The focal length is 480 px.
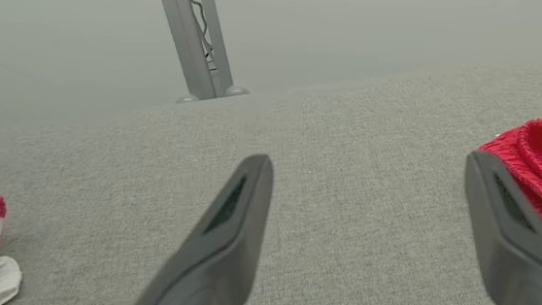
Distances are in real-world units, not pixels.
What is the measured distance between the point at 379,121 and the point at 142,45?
46.4 centimetres

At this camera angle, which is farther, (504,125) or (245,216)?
(504,125)

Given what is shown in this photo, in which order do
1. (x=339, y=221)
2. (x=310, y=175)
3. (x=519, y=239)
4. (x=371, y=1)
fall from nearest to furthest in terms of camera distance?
(x=519, y=239), (x=339, y=221), (x=310, y=175), (x=371, y=1)

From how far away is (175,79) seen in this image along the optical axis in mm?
749

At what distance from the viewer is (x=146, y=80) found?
2.456ft

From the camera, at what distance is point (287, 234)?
0.267m

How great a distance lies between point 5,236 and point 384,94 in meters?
0.283

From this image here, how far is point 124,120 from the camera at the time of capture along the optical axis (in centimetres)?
43.3

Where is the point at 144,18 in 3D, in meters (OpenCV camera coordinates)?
(-0.173, -0.186, 0.698)

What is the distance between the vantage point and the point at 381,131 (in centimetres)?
34.8

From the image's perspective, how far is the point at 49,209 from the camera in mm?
323

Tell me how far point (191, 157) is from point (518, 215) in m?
0.290

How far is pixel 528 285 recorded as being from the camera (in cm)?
7.0

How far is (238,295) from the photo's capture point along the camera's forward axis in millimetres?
86

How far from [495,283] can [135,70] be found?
714 mm

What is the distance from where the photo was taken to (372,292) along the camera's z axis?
0.224 metres

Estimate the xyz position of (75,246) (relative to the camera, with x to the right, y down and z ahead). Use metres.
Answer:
(-0.105, 0.051, 0.289)

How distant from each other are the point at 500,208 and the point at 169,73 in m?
0.699

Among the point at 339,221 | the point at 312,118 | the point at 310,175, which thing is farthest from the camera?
the point at 312,118

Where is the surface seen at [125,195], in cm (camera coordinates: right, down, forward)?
(-8.9, 2.6, 32.3)

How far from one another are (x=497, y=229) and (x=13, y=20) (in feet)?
2.469

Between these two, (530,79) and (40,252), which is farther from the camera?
(530,79)

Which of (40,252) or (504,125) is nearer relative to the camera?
(40,252)
